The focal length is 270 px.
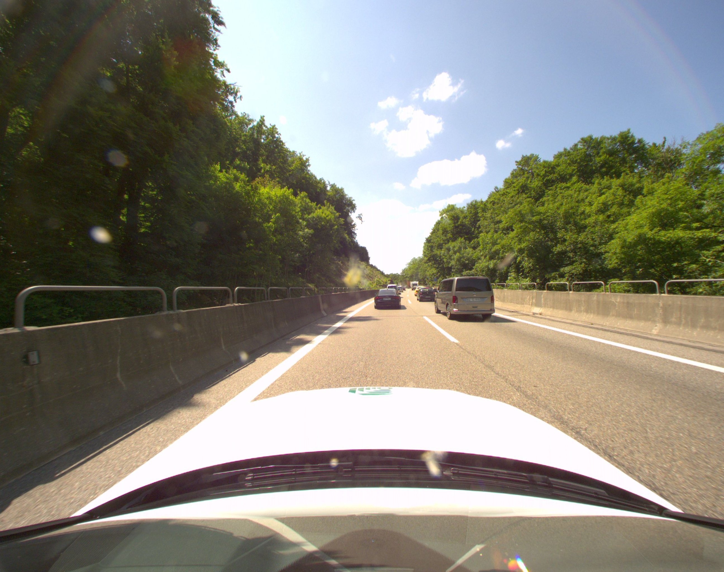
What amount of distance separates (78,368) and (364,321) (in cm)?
963

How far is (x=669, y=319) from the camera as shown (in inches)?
294

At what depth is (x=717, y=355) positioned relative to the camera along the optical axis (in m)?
5.52

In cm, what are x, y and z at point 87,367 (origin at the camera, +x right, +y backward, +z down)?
(-308, -298, 90)

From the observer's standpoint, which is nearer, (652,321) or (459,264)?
(652,321)

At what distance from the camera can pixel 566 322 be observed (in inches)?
425

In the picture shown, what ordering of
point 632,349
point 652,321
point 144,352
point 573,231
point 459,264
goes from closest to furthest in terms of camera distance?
point 144,352 < point 632,349 < point 652,321 < point 573,231 < point 459,264

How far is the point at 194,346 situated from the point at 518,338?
7793 mm

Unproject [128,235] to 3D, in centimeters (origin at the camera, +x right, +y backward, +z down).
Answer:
(-2124, -2408, -426)

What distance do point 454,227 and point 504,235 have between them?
26630 millimetres

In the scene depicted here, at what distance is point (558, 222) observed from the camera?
885 inches

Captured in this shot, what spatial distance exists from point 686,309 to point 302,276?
192 feet

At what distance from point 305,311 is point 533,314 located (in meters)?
11.1

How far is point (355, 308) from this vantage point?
19.4 meters

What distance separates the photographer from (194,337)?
466cm

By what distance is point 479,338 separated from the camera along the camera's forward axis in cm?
771

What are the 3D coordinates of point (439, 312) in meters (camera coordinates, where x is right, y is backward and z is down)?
(4.00, -14.95, 1.50)

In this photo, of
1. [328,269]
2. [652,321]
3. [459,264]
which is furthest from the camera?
[328,269]

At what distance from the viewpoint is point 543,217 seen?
23.3m

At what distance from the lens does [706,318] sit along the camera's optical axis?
6635 mm

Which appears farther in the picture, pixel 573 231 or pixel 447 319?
pixel 573 231

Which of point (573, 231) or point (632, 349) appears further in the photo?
point (573, 231)

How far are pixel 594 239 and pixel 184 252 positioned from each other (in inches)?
1246
